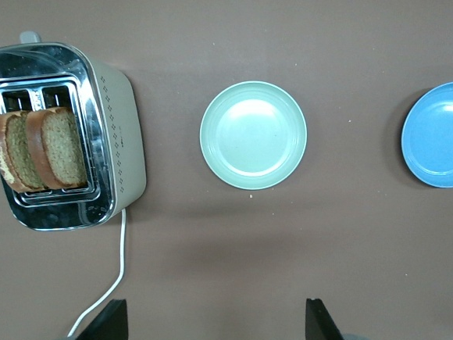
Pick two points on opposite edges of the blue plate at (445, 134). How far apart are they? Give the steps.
Real span ≈ 19.3 cm
Opposite edges: (442, 84), (442, 187)
Apparent span = 187 - 84 = 103 px
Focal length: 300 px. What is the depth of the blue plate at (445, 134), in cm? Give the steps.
Depth = focal length * real span / apparent span = 300 * 19.3 / 103 = 56.2 cm
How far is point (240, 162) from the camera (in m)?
0.586
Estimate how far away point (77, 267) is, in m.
0.630
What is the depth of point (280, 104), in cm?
55.9
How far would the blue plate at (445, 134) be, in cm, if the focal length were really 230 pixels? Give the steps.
Depth = focal length * real span / apparent span = 230 * 19.3 / 103 = 43.1 cm
